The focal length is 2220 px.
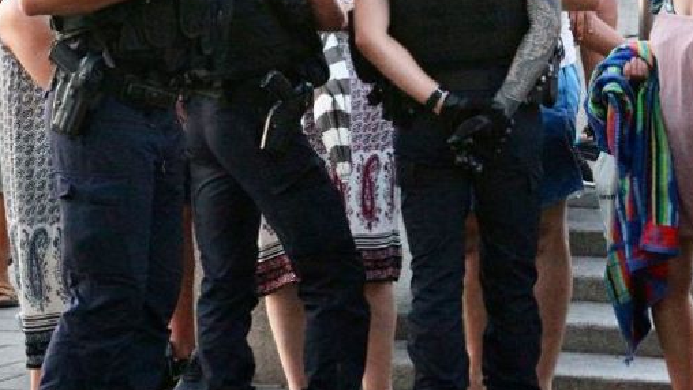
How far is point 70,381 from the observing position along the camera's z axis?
5.57m

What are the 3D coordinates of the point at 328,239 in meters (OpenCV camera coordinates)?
(-0.05, 0.12, 5.99)

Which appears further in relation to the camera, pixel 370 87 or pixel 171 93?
pixel 370 87

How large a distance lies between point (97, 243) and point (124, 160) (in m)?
0.22

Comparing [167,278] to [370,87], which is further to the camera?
[370,87]

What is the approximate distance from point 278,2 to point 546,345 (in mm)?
1582

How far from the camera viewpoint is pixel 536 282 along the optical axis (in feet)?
21.6

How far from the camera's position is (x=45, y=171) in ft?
20.5

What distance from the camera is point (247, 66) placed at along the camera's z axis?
234 inches

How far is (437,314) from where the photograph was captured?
19.7 ft

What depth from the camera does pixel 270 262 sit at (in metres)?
6.64

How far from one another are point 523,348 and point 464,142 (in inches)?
24.5

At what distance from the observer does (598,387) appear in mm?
7133

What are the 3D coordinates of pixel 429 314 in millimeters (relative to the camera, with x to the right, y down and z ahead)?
(223, 323, 6006)

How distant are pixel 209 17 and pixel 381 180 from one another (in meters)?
1.33

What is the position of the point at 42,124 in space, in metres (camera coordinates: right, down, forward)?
(-0.85, -0.20, 6.21)

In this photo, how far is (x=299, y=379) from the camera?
6.74 m

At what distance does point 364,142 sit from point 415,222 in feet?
2.38

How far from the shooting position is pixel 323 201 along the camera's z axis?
6.00 metres

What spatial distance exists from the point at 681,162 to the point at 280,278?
1237mm
